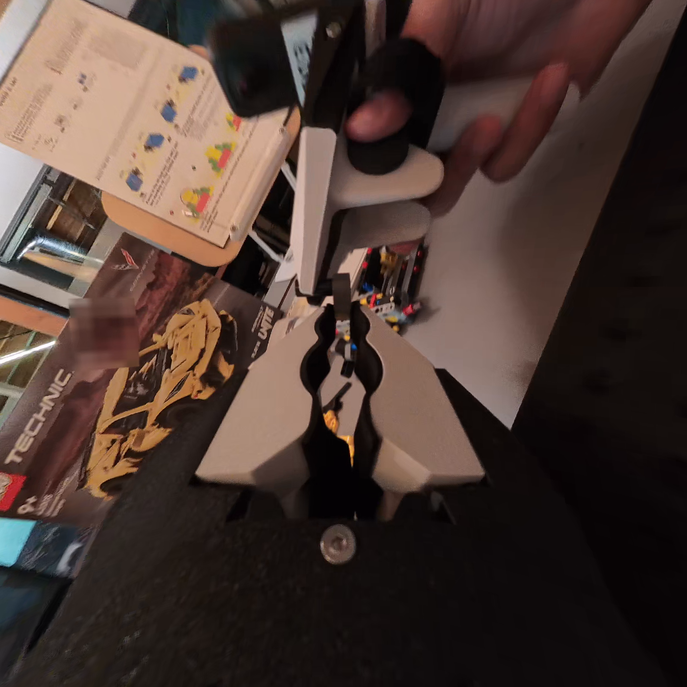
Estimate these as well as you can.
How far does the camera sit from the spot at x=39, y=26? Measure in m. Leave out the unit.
0.488
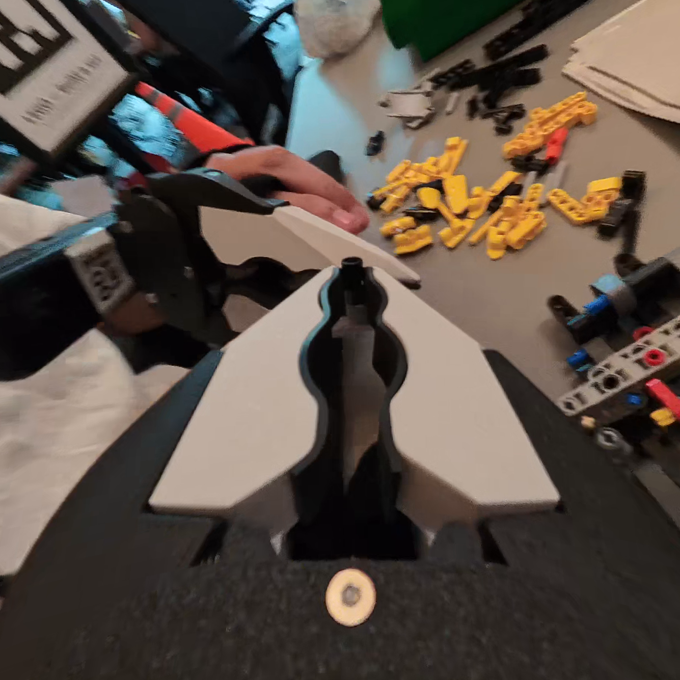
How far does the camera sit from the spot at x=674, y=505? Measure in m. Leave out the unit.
0.128
